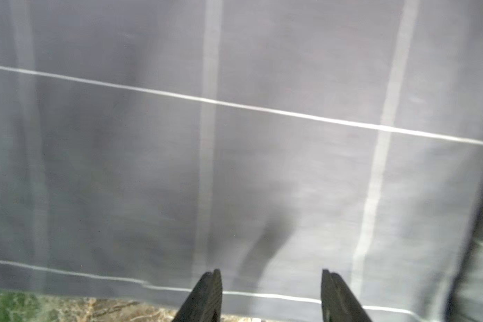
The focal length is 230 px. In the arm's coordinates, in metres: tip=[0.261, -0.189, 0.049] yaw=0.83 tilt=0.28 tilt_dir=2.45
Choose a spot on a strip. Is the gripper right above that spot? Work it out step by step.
Strip: pixel (366, 125)
Where the gripper would land: (277, 236)
Error right in the picture ~ 0.042 m
Error up in the picture ~ 0.058 m
Picture right, in the arm's axes = (cos(yaw), sin(yaw)) = (cos(0.83), sin(0.83)) = (0.675, 0.738)
Picture up, in the arm's axes = (-sin(yaw), cos(yaw)) = (-0.738, 0.675)
Move = error right * picture right + error up * picture up = 0.042 * (0.675, 0.738) + 0.058 * (-0.738, 0.675) = (-0.014, 0.070) m
Target = tip + move = (0.261, -0.189) + (-0.014, 0.070) = (0.247, -0.119) m
Length of the move = sqrt((-0.014)**2 + 0.070**2) = 0.071 m
Lined up (within 0.02 m)? 0.071 >= 0.02, so no
